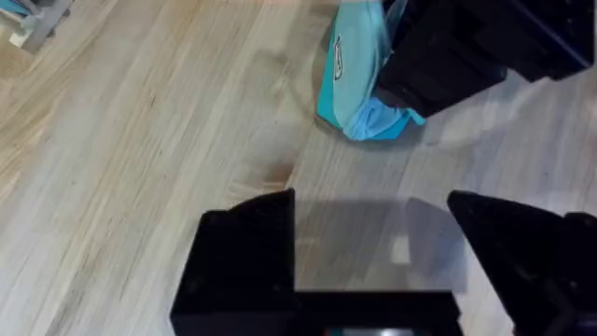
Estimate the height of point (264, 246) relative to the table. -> It's 18 cm up.
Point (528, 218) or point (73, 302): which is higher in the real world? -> Point (528, 218) is higher.
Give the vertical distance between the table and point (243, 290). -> Its height is 19 cm.
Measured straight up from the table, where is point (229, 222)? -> Its height is 17 cm.
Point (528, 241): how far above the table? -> Its height is 16 cm.
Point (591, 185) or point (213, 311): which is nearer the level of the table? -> Point (591, 185) is lower.
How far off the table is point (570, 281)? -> It's 18 cm up.
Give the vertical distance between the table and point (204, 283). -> Its height is 19 cm.
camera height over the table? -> The camera is at 30 cm.
